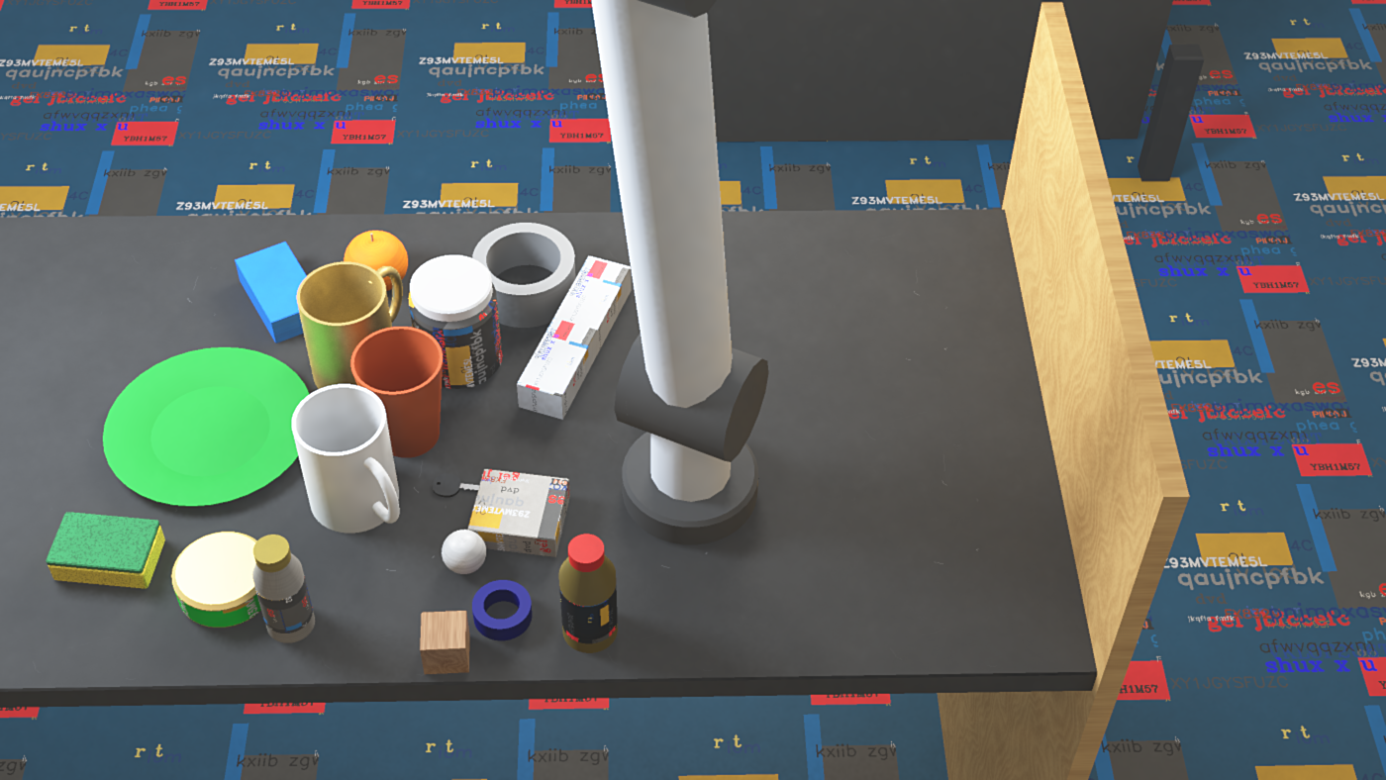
- distance camera to the mug at pixel 352,475: 1.6 m
- the box at pixel 574,338 camera distance: 1.8 m
- the cup at pixel 403,370 distance from viewpoint: 1.7 m
